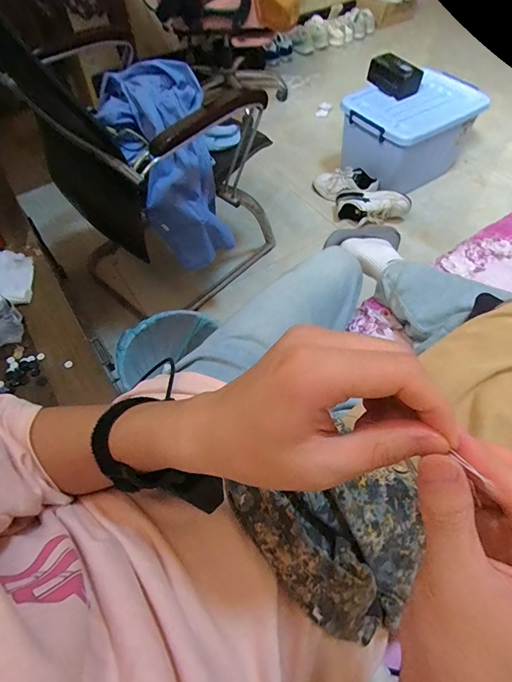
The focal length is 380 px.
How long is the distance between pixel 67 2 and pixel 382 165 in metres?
1.12

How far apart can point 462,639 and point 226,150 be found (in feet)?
3.53

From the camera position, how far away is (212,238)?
1.01 meters

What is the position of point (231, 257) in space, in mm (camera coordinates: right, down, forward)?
(-89, -306, 1390)

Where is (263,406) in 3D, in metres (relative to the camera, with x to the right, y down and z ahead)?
(0.003, 0.029, 0.169)

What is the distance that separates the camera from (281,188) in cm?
161.4

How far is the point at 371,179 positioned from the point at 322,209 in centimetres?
21.2

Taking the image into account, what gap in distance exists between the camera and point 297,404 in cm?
16.2

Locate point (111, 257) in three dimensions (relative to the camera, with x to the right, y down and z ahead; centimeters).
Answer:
(-53.2, -30.9, 139.1)

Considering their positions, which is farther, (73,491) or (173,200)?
(173,200)

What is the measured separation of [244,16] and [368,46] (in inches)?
45.69

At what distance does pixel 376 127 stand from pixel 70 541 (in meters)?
1.50

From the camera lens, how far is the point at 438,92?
1.38m

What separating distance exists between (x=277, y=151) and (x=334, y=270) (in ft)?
4.27

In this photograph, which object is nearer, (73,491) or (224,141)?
(73,491)

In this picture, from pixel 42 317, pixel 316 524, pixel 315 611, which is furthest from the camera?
pixel 42 317

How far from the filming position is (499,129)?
1.79 m

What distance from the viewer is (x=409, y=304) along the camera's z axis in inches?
24.94

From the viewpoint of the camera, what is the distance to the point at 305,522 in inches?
13.71

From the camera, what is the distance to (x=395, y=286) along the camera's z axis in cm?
68.8

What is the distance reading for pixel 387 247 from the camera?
81.3 cm

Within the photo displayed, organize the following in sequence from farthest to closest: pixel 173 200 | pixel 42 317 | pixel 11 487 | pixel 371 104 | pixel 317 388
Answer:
pixel 371 104, pixel 173 200, pixel 42 317, pixel 11 487, pixel 317 388

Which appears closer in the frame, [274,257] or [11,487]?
[11,487]
